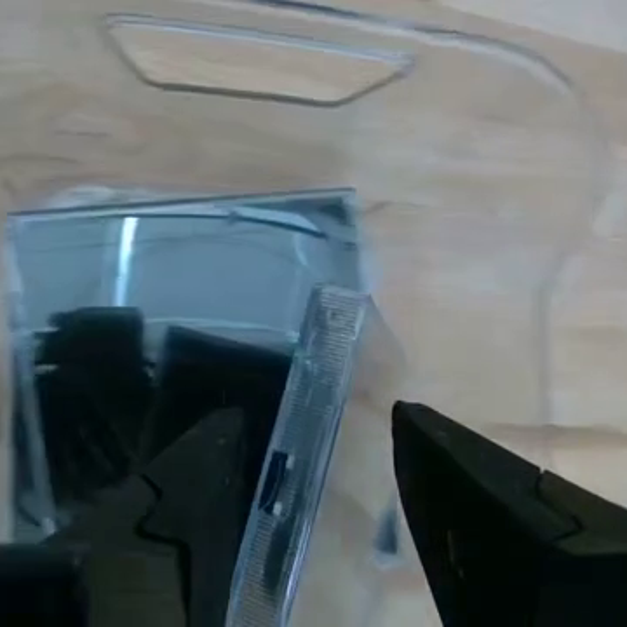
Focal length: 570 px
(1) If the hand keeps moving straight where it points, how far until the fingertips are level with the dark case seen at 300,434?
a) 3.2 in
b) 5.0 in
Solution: a
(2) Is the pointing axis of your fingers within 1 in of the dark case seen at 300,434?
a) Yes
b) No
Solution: b
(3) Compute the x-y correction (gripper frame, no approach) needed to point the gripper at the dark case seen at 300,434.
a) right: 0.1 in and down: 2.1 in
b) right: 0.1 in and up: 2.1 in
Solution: a
